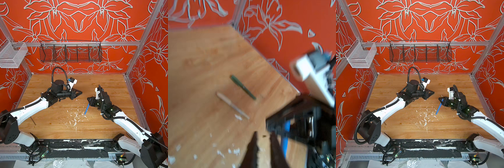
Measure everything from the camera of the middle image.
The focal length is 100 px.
- remaining stroke from the jaw tips to the beige pen @ x=232, y=106: 20.9 cm.
- jaw tips to the green pen @ x=243, y=87 forward along the approach axis: 29.1 cm.
- lateral correction for the beige pen @ x=232, y=106: Left.
